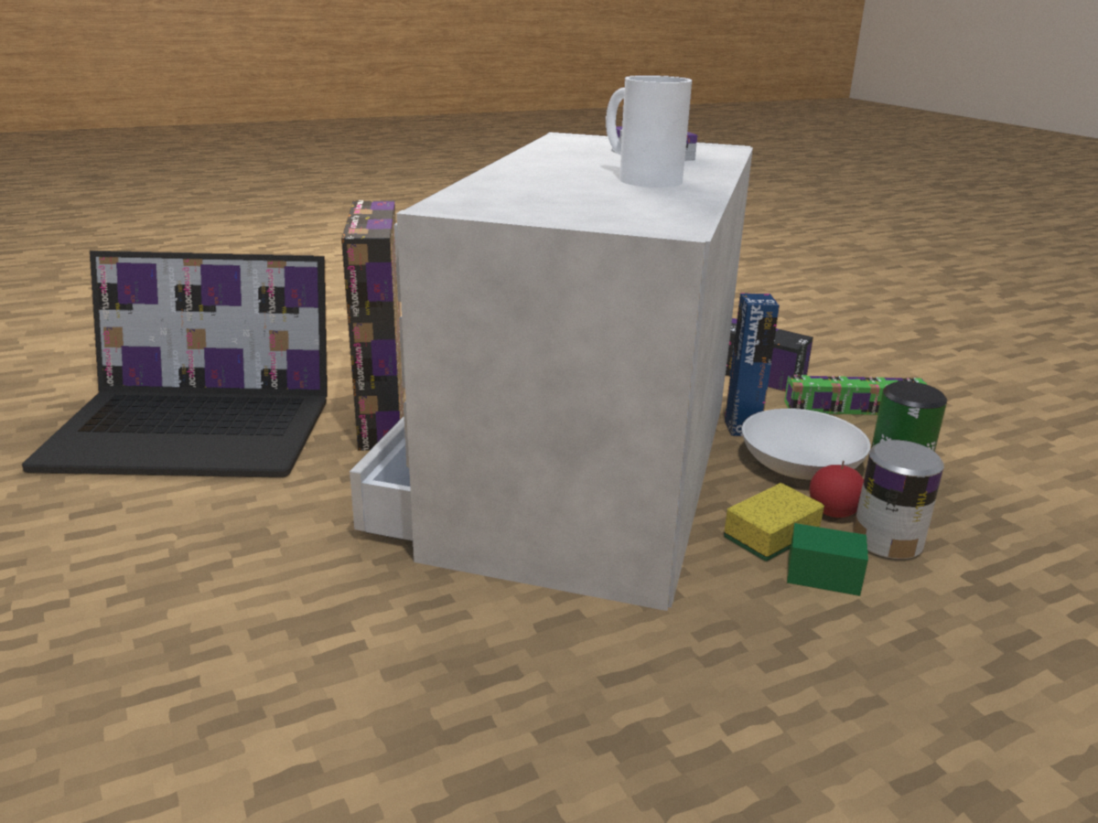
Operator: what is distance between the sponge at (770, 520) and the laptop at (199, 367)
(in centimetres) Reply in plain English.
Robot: Roughly 81 centimetres.
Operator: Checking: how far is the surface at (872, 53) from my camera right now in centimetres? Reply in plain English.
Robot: I'd say 477 centimetres.
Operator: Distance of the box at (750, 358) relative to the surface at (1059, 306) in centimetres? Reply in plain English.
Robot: I get 95 centimetres.
